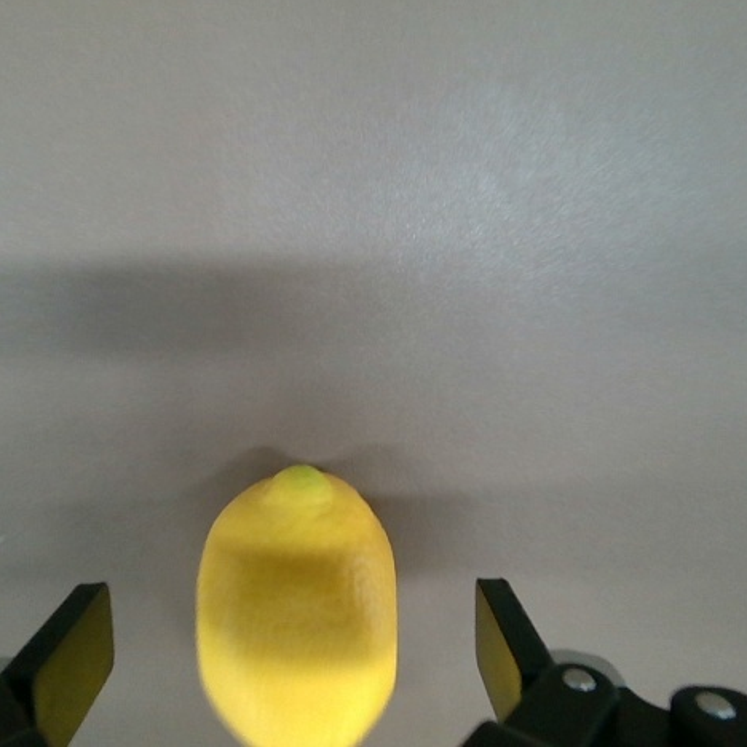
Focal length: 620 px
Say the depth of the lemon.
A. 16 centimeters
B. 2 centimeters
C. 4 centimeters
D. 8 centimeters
A
